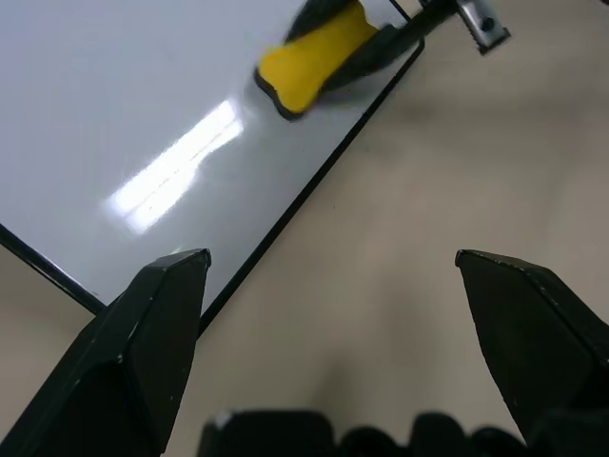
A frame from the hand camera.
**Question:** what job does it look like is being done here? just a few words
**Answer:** wiping a whiteboard

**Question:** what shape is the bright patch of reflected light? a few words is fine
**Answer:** a long slanted strip

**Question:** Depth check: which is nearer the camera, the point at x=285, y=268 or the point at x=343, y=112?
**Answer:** The point at x=285, y=268

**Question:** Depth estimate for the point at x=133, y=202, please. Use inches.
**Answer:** 6.0 inches

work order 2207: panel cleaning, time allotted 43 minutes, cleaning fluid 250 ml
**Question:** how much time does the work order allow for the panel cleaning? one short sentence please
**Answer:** the work order allows 43 minutes.

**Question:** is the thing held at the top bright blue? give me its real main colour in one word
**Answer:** yellow

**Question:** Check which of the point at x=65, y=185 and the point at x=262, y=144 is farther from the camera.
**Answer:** The point at x=262, y=144

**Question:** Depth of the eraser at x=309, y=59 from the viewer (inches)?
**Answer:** 7.5 inches

